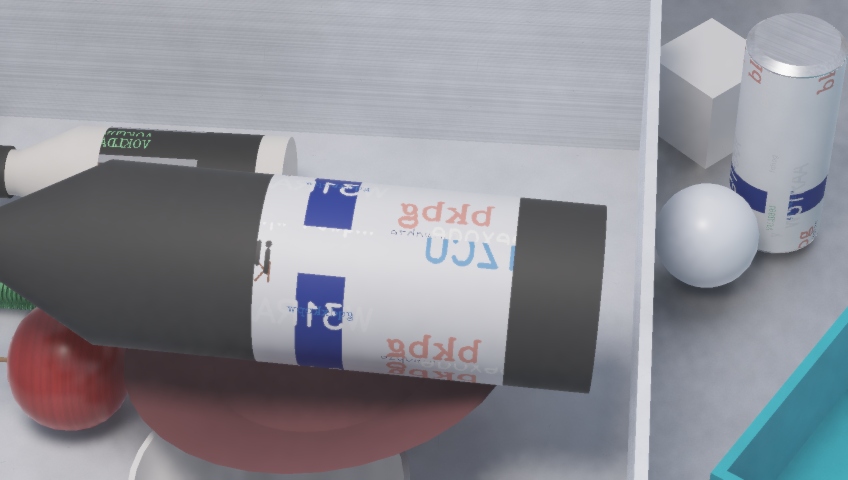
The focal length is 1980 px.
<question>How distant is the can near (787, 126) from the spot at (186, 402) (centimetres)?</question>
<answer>34.6</answer>
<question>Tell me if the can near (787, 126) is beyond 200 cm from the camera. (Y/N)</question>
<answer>N</answer>
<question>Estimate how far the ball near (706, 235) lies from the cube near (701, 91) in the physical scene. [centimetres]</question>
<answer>11.4</answer>
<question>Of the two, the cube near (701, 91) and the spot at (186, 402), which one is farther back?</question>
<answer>cube near (701, 91)</answer>
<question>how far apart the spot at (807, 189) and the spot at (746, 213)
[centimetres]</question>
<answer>3.9</answer>
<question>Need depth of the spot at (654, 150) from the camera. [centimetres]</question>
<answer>99.5</answer>
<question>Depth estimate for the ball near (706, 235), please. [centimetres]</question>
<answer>105.4</answer>
